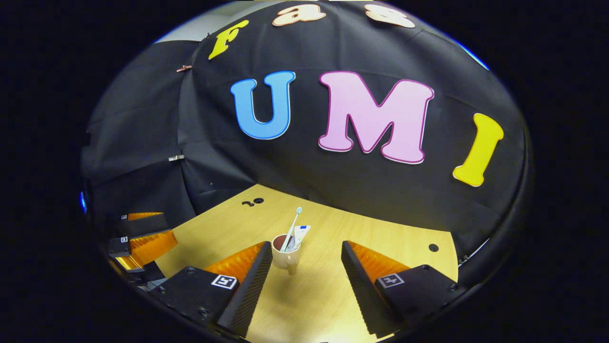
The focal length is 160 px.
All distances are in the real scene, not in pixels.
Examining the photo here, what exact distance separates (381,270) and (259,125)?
0.65 m

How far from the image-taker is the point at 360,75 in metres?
0.35

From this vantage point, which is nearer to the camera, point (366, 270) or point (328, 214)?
point (366, 270)

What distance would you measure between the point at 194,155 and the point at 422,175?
3.843 feet

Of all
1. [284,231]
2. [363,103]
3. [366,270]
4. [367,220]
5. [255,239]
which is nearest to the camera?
[366,270]

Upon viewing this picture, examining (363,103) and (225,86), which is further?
(225,86)

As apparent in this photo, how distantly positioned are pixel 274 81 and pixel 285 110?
0.14 meters

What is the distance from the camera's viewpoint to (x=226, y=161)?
82.0cm

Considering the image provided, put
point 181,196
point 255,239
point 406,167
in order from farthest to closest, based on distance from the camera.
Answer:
point 181,196, point 255,239, point 406,167

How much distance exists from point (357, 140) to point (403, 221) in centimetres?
44.9

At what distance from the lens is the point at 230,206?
0.67 meters

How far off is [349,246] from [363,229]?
500mm

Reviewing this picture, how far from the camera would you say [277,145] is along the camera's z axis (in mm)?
625

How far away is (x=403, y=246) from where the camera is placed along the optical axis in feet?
1.41

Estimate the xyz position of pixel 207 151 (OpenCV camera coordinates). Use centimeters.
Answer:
(-59.4, -16.8, 78.4)

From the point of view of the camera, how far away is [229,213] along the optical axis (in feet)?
2.04

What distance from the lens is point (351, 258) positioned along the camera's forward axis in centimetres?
10.4

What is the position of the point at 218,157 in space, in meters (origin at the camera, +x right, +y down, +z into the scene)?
(-0.521, -0.124, 0.809)

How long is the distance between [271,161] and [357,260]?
660 millimetres

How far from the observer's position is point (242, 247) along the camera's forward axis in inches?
17.41

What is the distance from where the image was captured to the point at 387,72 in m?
0.30

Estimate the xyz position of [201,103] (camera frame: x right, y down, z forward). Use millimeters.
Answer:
(-606, -485, 643)

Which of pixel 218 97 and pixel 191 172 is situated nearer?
pixel 218 97
